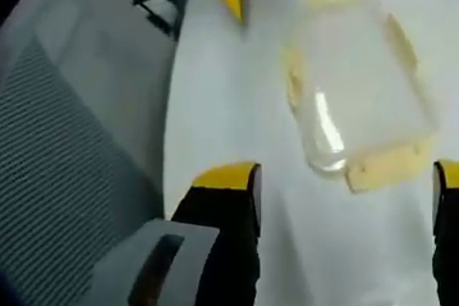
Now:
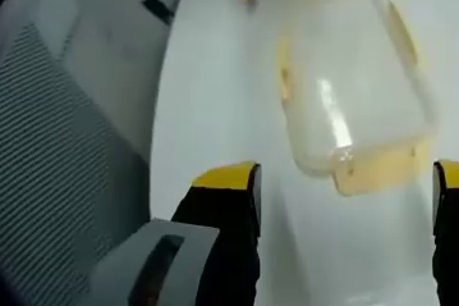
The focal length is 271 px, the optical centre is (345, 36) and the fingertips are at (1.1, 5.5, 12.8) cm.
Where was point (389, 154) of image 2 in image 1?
[394, 154]
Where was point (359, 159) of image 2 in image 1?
[369, 158]
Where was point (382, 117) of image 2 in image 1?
[386, 119]
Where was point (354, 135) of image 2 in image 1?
[361, 136]
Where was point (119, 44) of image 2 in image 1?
[124, 60]
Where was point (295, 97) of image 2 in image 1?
[304, 103]
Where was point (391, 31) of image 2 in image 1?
[391, 40]
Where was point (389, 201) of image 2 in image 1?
[396, 198]
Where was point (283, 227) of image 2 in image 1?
[284, 226]
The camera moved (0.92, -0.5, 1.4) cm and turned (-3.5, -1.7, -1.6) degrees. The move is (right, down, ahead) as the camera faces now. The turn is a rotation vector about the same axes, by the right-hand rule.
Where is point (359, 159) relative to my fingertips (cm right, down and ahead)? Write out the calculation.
Same point in image 1: (369, 158)
Lens distortion: too large to triangulate
Depth by eye ≈ 17.2 cm
Right of the camera ≈ 1.0 cm
Down from the camera ≈ 8.4 cm
From the fingertips = (right, down, depth) − fingertips = (1.0, 8.4, 17.2) − (1.1, 5.5, 12.8) = (-0.1, 2.9, 4.4) cm
Would closing now pinch that exact spot? no
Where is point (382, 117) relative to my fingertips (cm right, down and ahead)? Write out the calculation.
Same point in image 1: (386, 119)
Lens distortion: too large to triangulate
Depth by eye ≈ 19.4 cm
Right of the camera ≈ 2.8 cm
Down from the camera ≈ 6.0 cm
From the fingertips = (right, down, depth) − fingertips = (2.8, 6.0, 19.4) − (1.1, 5.5, 12.8) = (1.7, 0.5, 6.6) cm
Would closing now pinch that exact spot? no
